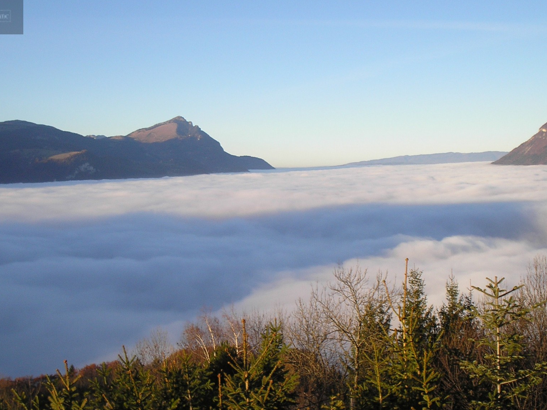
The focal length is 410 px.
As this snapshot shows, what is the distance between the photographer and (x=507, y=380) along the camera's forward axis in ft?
25.5

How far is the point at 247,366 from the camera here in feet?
26.7

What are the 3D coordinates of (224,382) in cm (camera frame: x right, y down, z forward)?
(-146, 515, 1200)

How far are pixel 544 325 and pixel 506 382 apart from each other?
103ft

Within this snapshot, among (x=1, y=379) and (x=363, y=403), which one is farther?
(x=1, y=379)

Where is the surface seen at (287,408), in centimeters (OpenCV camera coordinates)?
(25, 417, 862)

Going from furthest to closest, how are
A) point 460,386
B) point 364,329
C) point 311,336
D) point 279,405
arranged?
1. point 311,336
2. point 364,329
3. point 460,386
4. point 279,405

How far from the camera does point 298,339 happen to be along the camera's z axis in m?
29.5

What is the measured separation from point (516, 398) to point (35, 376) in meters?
70.6

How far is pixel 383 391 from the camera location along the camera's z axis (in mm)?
8575

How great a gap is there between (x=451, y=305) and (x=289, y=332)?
40.8 ft

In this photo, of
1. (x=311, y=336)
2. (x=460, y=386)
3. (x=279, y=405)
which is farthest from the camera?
(x=311, y=336)

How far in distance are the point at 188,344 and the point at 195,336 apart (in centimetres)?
455

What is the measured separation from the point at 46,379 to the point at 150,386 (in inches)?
85.9

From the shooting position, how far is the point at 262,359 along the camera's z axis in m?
7.96

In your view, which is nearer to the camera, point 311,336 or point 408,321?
point 408,321

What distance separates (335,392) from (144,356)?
80.6ft

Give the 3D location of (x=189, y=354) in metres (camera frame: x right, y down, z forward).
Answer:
(-1.82, 3.23, 8.87)

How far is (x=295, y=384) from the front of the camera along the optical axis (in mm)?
7851

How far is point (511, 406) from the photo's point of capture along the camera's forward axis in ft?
28.7

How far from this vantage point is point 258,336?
35.0m

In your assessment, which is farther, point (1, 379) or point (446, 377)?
point (1, 379)

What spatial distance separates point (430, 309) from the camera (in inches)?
1121
